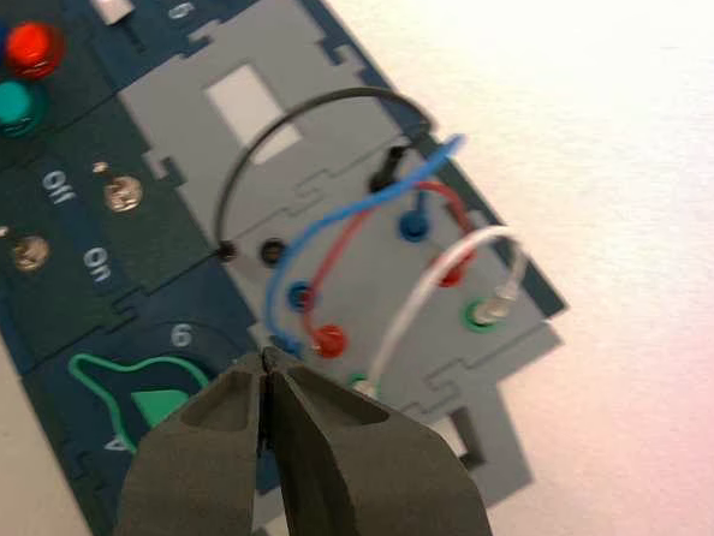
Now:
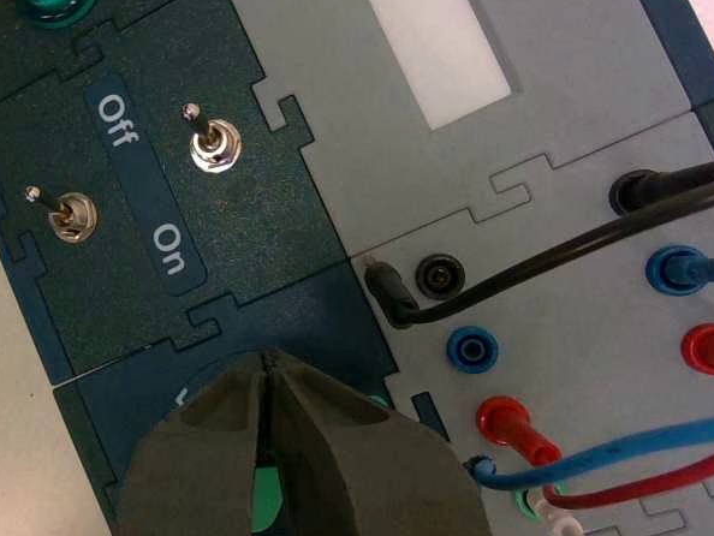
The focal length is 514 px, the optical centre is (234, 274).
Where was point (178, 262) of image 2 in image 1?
[104, 272]
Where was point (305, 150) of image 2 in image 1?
[180, 188]
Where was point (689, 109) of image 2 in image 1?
[401, 134]
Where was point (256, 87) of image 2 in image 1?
[146, 155]
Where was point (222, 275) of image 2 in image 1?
[134, 276]
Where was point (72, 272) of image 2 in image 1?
[31, 290]
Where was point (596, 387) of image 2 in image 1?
[384, 308]
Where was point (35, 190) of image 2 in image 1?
[2, 229]
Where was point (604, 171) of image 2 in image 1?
[361, 174]
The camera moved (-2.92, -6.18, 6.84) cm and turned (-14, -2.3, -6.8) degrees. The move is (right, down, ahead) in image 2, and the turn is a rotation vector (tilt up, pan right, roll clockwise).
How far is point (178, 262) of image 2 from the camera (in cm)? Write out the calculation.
Match in image 1: (104, 272)
Lens distortion: small
With the camera's turn undone = (104, 272) rotated by (14, 2.3, 6.8) degrees = (130, 130)
Disparity in y = 130 - 262 = -132 px
Pixels from centre = 130 - 274 = -144 px
Depth = (focal length · move down - pixels from centre · move ahead) / disparity = (514 · (-6.18) - (-144) · 6.84) / (-132) = (-3176.52 - (-984.96)) / (-132) = -2191.56 / (-132) = 16.6 cm
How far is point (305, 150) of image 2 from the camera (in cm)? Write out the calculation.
Match in image 1: (180, 188)
Lens distortion: small
With the camera's turn undone = (180, 188) rotated by (14, 2.3, 6.8) degrees = (217, 46)
Disparity in y = 46 - 150 = -104 px
Pixels from centre = 46 - 274 = -228 px
Depth = (focal length · move down - pixels from centre · move ahead) / disparity = (514 · (-6.18) - (-228) · 6.84) / (-104) = (-3176.52 - (-1559.52)) / (-104) = -1617 / (-104) = 15.5 cm
